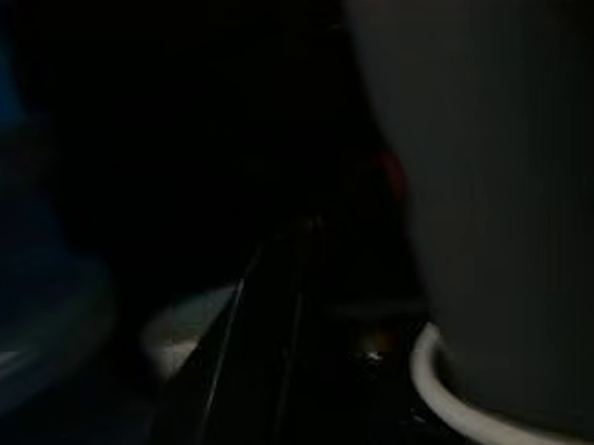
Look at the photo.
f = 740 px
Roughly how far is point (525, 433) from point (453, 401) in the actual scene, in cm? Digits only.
4

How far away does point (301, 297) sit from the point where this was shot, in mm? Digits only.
89

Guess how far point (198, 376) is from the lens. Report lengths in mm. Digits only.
79

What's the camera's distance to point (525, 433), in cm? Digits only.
28

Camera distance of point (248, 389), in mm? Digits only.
77

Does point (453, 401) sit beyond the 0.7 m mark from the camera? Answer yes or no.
no

